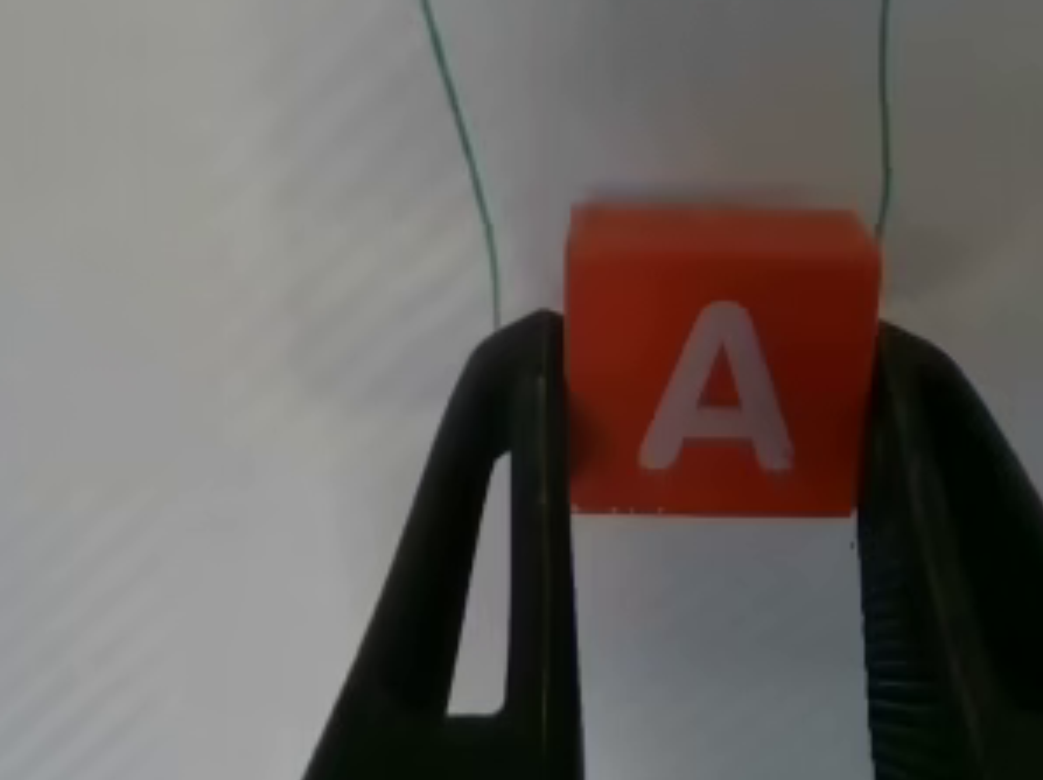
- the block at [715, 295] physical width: 2.9 cm.
